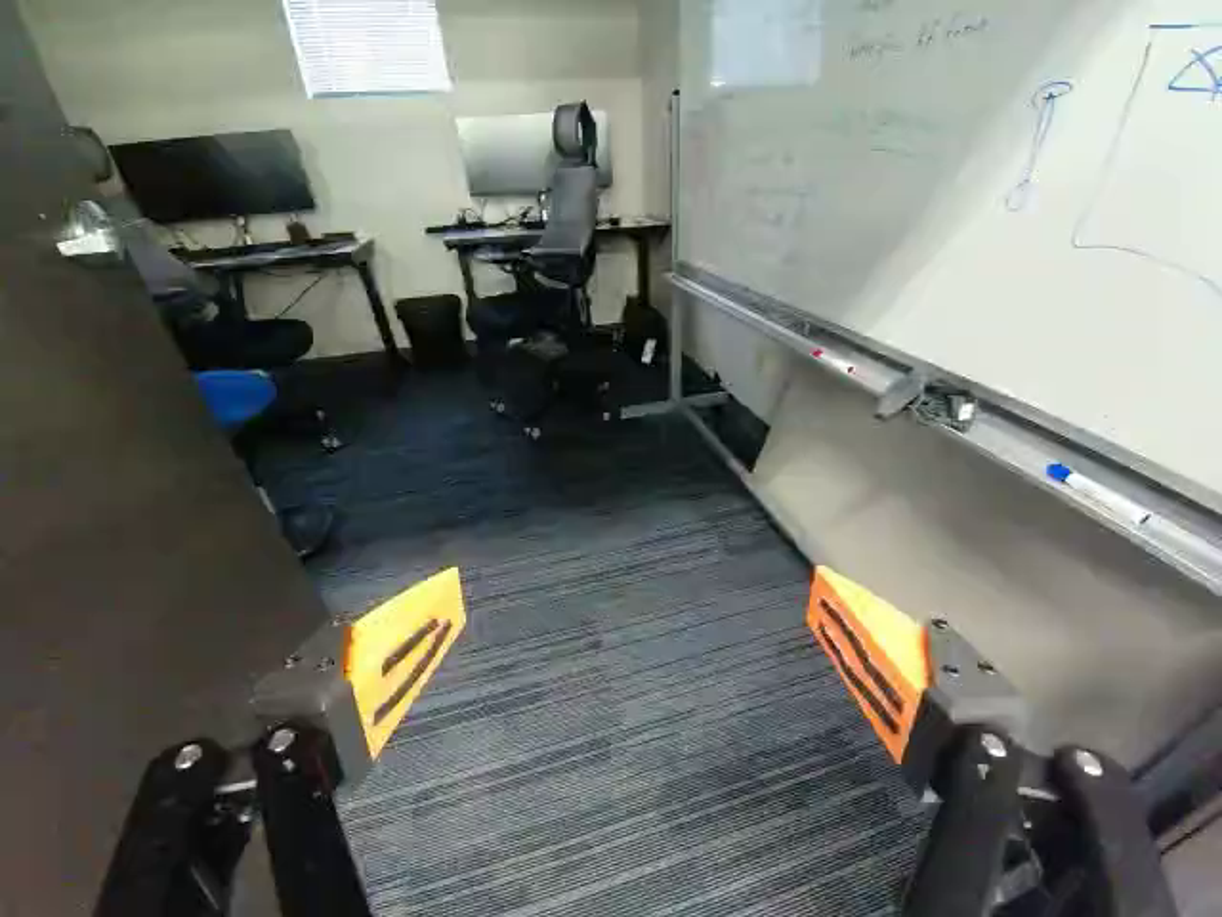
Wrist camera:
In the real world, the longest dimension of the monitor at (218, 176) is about eighty centimetres.
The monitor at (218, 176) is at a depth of two hundred nineteen centimetres.
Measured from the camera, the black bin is two hundred seventy-six centimetres away.
